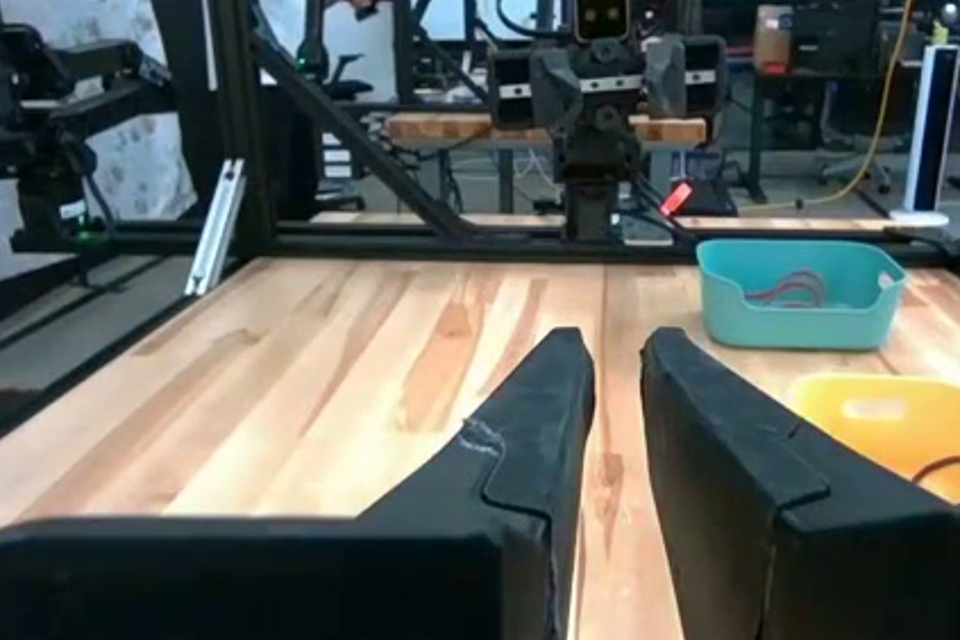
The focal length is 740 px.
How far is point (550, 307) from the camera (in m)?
0.655
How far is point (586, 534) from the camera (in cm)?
37.0
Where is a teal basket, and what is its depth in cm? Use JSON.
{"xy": [827, 334], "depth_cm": 55.6}
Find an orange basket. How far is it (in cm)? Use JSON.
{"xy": [913, 423], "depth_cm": 39.7}
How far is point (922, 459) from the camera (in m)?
0.399
